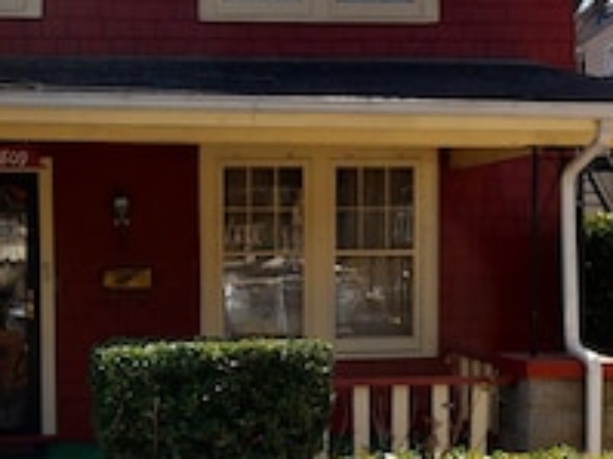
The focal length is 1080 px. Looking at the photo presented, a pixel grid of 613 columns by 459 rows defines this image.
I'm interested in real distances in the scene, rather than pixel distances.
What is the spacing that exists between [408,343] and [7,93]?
13.6ft

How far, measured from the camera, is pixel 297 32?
30.5 feet

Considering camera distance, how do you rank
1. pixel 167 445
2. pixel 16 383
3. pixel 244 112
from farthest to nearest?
1. pixel 16 383
2. pixel 244 112
3. pixel 167 445

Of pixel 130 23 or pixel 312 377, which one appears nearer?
pixel 312 377

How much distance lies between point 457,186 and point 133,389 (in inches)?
183

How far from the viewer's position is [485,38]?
9.67 meters

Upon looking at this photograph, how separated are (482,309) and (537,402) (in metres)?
1.75

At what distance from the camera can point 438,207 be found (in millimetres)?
9387

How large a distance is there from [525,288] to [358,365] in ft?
5.36

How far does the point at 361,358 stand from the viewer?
9226 mm

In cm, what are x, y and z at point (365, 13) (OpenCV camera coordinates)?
(47, -182, 943)

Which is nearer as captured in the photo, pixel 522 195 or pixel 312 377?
pixel 312 377

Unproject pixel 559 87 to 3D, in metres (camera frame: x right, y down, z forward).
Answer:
(1.84, -1.03, 8.28)

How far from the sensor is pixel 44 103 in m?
6.85

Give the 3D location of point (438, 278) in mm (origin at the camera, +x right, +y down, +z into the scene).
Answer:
(1110, 432, 9348)

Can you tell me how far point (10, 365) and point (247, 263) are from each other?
84.0 inches

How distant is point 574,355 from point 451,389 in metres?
0.91

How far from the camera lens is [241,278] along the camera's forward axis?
29.6 ft

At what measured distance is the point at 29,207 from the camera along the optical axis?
870 cm

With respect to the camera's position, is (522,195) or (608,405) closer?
(608,405)

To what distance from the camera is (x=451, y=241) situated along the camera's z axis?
943cm

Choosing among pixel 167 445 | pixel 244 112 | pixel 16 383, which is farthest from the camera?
pixel 16 383

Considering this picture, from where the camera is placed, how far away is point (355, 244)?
924cm
